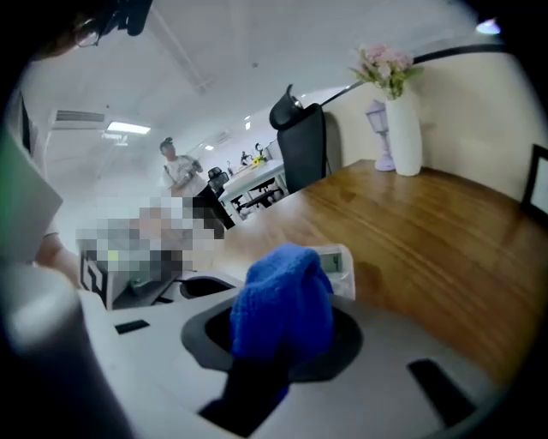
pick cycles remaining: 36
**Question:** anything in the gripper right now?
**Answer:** A blue knitted-looking fabric item

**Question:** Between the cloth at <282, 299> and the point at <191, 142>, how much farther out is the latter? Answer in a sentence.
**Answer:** Depth-wise, the point at <191, 142> exceeds the cloth at <282, 299> by 294.1 cm.

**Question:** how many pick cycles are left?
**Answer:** 36 pick cycles

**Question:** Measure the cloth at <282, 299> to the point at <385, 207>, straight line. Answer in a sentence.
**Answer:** The 3D distance between the cloth at <282, 299> and the point at <385, 207> comes to 24.8 cm.

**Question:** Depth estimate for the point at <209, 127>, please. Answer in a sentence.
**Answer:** The camera is separated from the point at <209, 127> by 288.6 cm.

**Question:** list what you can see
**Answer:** A blue fabric item, a wooden desk, a white vase with pink flowers, a small purple lantern-like ornament, black office chairs, a small device with a display, and a person standing.

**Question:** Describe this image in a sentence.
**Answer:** A tilted fisheye wrist-camera view of an office with a wooden desk, a flower vase, an office chair, a person standing in the background and a blue fabric item in front of the camera.

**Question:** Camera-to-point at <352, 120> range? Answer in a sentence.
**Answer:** The range from the camera to the point at <352, 120> is 36.8 cm.

